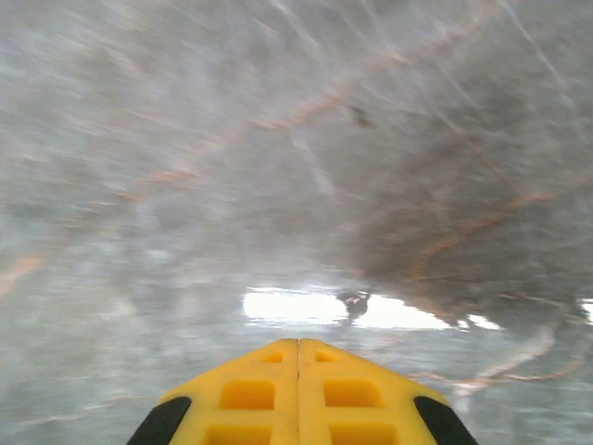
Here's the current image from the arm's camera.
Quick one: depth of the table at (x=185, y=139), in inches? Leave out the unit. 5.1
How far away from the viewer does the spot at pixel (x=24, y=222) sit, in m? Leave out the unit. 0.176
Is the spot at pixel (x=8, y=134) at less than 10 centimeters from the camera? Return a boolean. false
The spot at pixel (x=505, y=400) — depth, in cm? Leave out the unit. 10.7
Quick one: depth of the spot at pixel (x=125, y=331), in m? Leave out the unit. 0.166
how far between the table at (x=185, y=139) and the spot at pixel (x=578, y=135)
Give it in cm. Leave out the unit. 11.6
